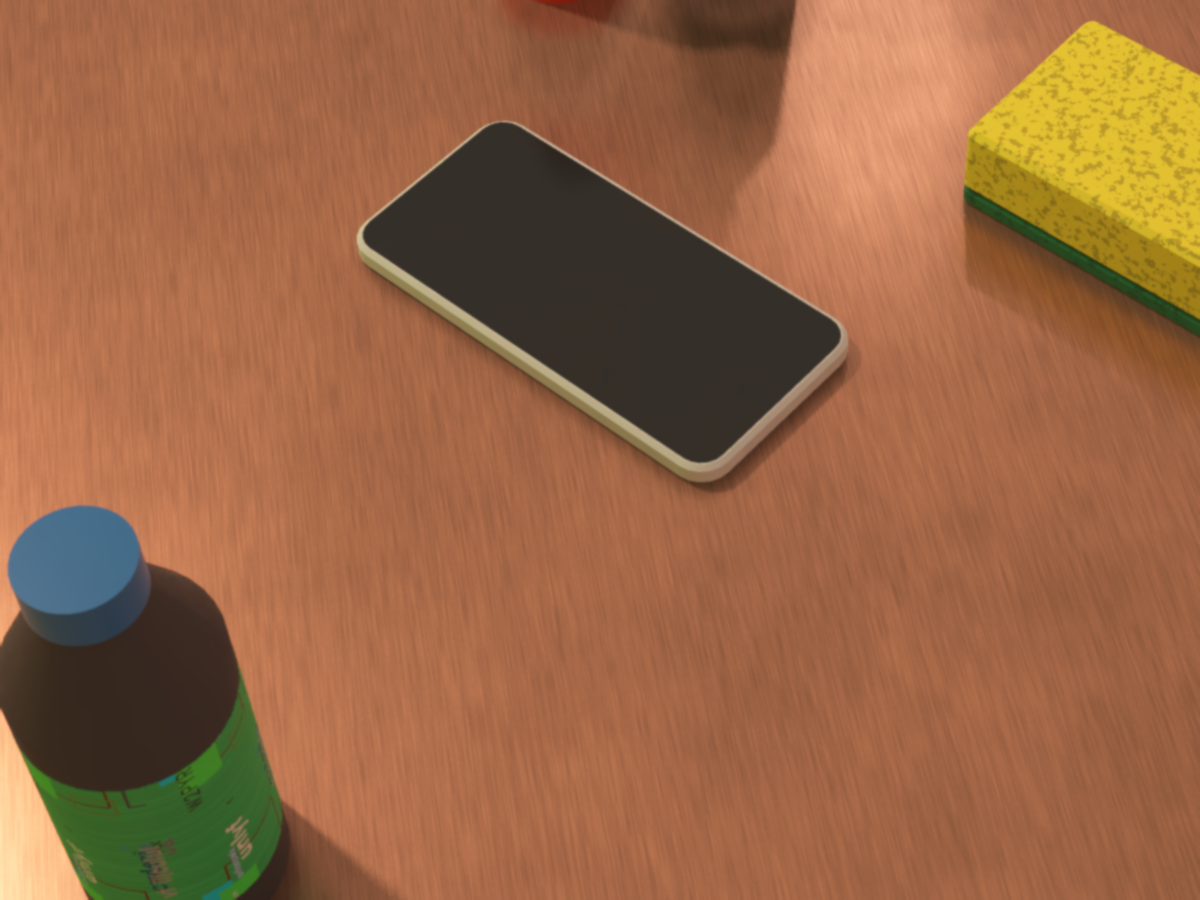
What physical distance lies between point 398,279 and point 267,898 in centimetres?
21.4

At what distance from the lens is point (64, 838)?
25.21 inches

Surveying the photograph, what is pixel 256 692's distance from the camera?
2.354 ft

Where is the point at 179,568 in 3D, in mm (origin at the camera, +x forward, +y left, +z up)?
(745, 122, -34)

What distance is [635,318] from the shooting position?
2.566 ft

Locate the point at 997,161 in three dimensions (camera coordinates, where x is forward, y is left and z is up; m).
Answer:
(0.789, -0.122, 0.089)

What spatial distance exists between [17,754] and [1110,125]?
376 millimetres

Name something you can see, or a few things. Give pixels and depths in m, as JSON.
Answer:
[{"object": "phone", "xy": [604, 299], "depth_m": 0.787}]

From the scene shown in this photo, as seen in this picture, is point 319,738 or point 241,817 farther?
point 319,738

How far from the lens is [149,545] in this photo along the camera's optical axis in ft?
2.462

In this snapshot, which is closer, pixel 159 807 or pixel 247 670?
pixel 159 807

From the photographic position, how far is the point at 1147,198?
769mm

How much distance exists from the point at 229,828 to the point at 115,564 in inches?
3.71

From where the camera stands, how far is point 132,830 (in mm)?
620

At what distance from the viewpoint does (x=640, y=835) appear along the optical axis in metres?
0.683

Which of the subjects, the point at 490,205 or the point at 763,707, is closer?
the point at 763,707

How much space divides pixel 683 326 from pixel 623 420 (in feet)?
0.131

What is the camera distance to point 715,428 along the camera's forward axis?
75.5cm
